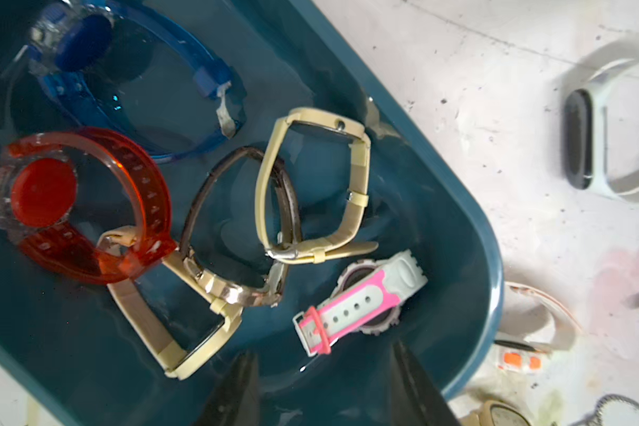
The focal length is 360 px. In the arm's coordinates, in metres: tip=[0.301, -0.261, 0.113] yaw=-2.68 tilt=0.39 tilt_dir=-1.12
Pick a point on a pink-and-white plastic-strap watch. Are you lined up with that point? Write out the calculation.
Pink-and-white plastic-strap watch: pixel (359, 300)
Where the gripper would land: (324, 257)
Gap right in the image ~ 0.015 m
Gap up in the image ~ -0.005 m
Image right, in the arm's axes = (cos(yaw), sin(yaw)) = (cos(-2.68), sin(-2.68)) = (-0.895, -0.445)
Image up, in the arm's axes = (-sin(yaw), cos(yaw)) = (0.445, -0.895)
Move = gap right * image right + gap up * image up = 0.015 * (-0.895, -0.445) + (-0.005) * (0.445, -0.895) = (-0.016, -0.002) m
New position = tip + move = (0.301, -0.261) + (-0.016, -0.002) = (0.285, -0.263) m
Length of the move = sqrt((-0.016)**2 + (-0.002)**2) = 0.016 m
Lined up (within 0.02 m)? 0.016 < 0.02, so yes
